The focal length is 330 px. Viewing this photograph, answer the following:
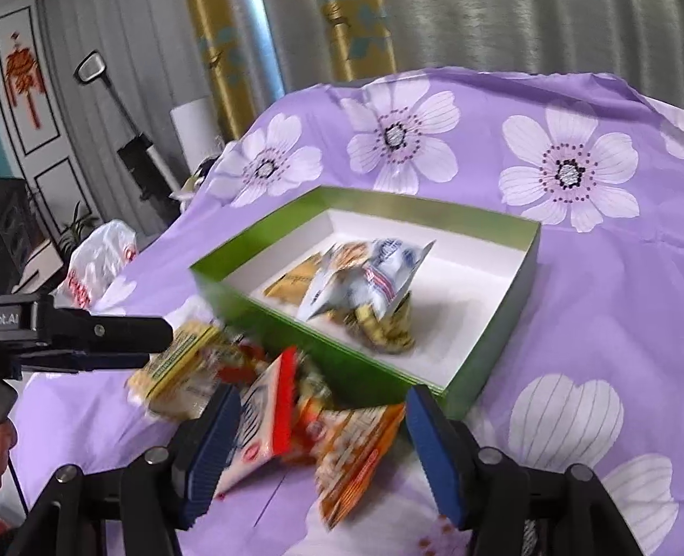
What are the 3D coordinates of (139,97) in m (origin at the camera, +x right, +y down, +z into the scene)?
(-0.982, -0.926, 1.242)

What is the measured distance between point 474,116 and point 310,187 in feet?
1.053

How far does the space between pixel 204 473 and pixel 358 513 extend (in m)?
0.129

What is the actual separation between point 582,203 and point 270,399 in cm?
48.0

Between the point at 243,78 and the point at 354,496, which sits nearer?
the point at 354,496

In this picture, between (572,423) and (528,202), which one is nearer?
(572,423)

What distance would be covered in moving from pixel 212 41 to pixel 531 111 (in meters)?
1.141

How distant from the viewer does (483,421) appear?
191 millimetres

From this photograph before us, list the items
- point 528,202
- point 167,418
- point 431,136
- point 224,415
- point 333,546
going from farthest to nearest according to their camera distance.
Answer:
1. point 431,136
2. point 528,202
3. point 167,418
4. point 333,546
5. point 224,415

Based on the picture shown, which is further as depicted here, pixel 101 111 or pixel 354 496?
pixel 101 111

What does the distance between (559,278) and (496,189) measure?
228mm

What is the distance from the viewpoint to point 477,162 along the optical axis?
481mm

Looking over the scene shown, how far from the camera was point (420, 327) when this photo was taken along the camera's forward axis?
0.909 ft

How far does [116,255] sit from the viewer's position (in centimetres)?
72.9

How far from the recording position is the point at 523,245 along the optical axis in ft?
0.888

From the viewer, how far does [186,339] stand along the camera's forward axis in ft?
0.970

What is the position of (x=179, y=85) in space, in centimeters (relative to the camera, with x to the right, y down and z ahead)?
(-68.2, -85.4, 113.5)

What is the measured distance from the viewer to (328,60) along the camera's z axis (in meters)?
0.932

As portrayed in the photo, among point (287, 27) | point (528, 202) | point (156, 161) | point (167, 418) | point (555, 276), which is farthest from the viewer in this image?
point (156, 161)

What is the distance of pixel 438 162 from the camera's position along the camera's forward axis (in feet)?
1.704

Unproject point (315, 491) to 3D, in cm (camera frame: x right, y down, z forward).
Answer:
(-1.5, 13.0, 17.2)

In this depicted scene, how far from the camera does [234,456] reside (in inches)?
6.38

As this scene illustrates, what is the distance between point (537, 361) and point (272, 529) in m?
0.220
